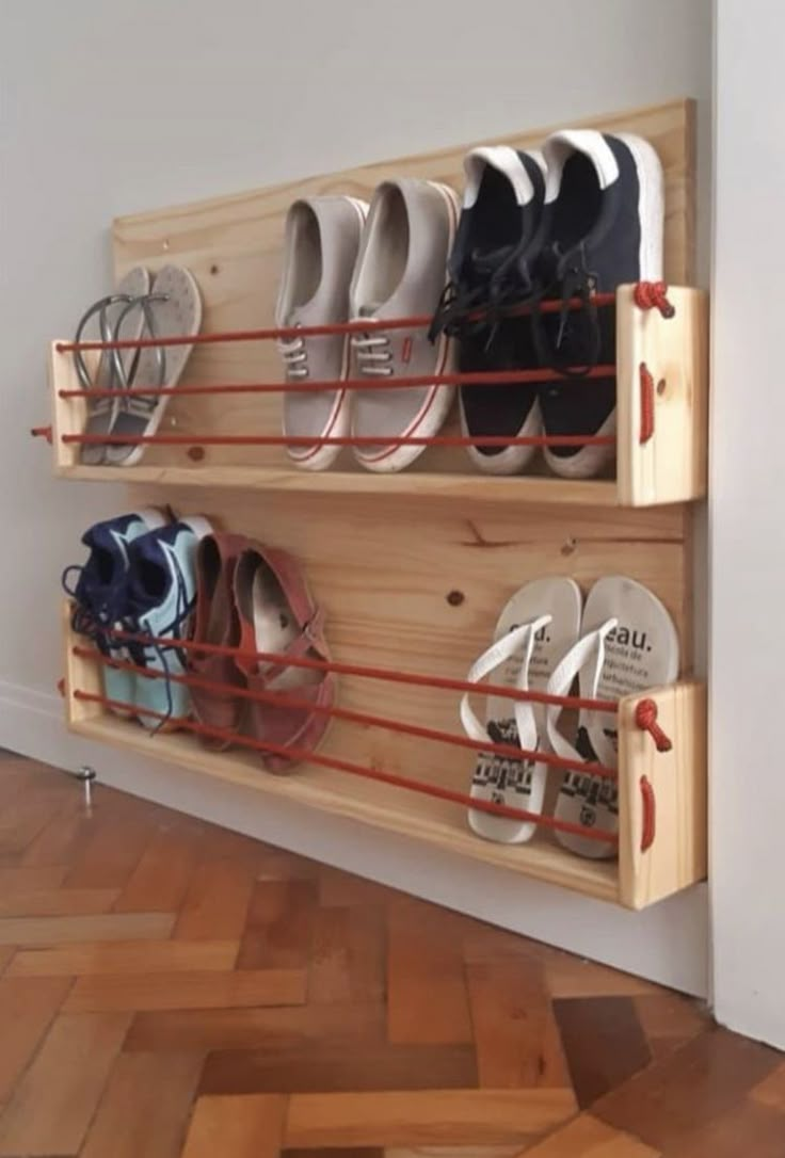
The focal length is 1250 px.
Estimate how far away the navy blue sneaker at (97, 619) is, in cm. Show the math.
Opposite edges: (156, 508), (117, 706)
True size across the line of sight ≈ 25.7 cm
Size in pixels = √((156 − 117)² + (706 − 508)²) = 202 px
Distance from the camera = focal length × true size / size in pixels = 1250 × 25.7 / 202 = 159.0 cm
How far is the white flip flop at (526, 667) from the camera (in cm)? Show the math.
Opposite edges: (540, 579), (486, 840)
True size across the line of sight ≈ 26.3 cm
Size in pixels = √((540 − 486)² + (840 − 579)²) = 267 px
Distance from the camera = focal length × true size / size in pixels = 1250 × 26.3 / 267 = 123.1 cm
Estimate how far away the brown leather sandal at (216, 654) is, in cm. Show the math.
Opposite edges: (216, 531), (215, 750)
True size across the line of sight ≈ 26.4 cm
Size in pixels = √((216 − 215)² + (750 − 531)²) = 219 px
Distance from the camera = focal length × true size / size in pixels = 1250 × 26.4 / 219 = 150.7 cm
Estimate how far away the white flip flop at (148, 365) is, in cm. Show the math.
Opposite edges: (184, 267), (106, 462)
True size across the line of sight ≈ 26.5 cm
Size in pixels = √((184 − 106)² + (462 − 267)²) = 210 px
Distance from the camera = focal length × true size / size in pixels = 1250 × 26.5 / 210 = 157.7 cm
